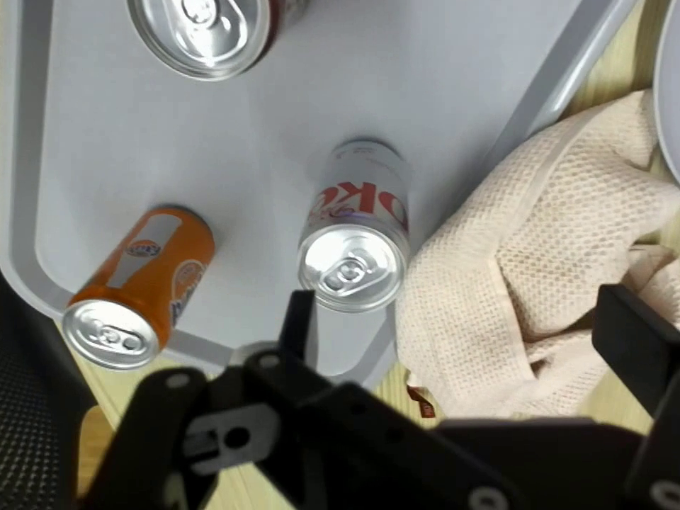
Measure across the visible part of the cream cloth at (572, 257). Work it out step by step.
Physical span ≈ 21.4 cm
Edge pixels: (417, 383), (666, 182)
Span in the image = √((666 − 417)² + (383 − 182)²) = 320 px
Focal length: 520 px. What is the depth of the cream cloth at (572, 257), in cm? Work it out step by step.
Distance = focal length × physical span / span in the image = 520 × 21.4 / 320 = 34.8 cm
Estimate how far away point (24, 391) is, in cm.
77.5
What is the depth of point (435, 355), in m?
0.362
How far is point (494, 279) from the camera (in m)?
0.354
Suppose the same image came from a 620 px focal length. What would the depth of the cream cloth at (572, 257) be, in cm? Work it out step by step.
Distance = focal length × physical span / span in the image = 620 × 21.4 / 320 = 41.5 cm
